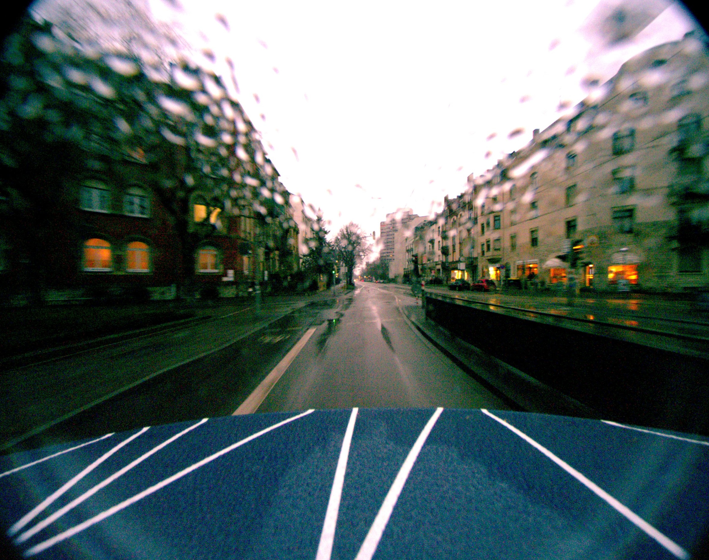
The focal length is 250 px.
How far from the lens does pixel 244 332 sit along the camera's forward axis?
8479mm

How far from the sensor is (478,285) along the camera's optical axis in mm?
31591

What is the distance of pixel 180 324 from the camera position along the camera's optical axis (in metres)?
8.82

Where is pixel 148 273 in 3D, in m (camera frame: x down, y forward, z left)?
(-0.50, 18.68, 15.23)

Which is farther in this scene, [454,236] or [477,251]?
[454,236]

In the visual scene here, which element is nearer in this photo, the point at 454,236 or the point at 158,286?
the point at 158,286

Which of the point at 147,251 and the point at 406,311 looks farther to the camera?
the point at 147,251

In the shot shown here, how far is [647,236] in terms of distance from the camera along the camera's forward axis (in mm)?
20649

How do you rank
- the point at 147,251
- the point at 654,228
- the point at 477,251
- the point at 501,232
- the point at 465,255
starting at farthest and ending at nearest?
1. the point at 465,255
2. the point at 477,251
3. the point at 501,232
4. the point at 654,228
5. the point at 147,251

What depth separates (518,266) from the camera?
3293 cm

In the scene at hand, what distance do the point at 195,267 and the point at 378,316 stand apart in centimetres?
1636

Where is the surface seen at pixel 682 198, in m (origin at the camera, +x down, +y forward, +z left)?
(-6.42, 19.60, -25.89)

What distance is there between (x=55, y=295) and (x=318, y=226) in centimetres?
2855

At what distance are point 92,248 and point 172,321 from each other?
1450cm

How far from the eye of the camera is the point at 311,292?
2502cm

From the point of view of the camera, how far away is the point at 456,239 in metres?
52.2

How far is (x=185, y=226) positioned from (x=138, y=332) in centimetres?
1195

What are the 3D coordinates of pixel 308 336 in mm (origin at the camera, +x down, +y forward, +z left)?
(1772, 7817, 1410)

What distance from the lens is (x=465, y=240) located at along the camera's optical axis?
158ft

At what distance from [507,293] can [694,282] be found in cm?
1251

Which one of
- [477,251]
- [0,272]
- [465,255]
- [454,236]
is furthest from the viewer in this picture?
[454,236]

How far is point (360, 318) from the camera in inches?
433

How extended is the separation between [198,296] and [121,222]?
7010 mm
